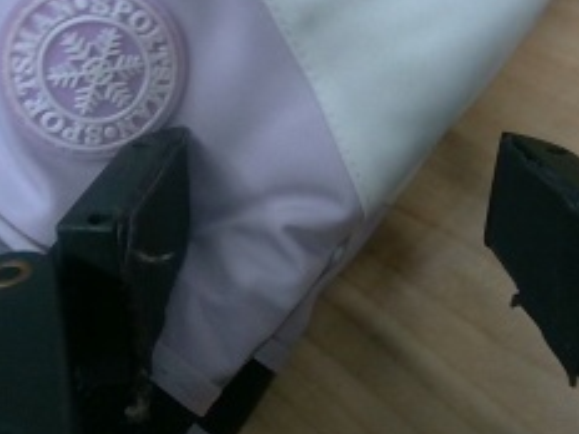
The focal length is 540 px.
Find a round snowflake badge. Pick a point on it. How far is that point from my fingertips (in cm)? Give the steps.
Where the fingertips would meet: pixel (329, 178), depth ≈ 11.2 cm
Round snowflake badge: pixel (91, 66), depth ≈ 8.7 cm
Forward = object depth − fingertip depth = 8.7 − 11.2 = -2.5 cm
Right of the fingertips ≈ -4.0 cm
Down from the fingertips ≈ -2.0 cm
Total distance = √(forward² + right² + down²) = √((-2.5)² + (-4.0)² + (-2.0)²) = 5.1 cm
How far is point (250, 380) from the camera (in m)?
0.11
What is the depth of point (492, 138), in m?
0.14
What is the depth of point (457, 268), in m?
0.13
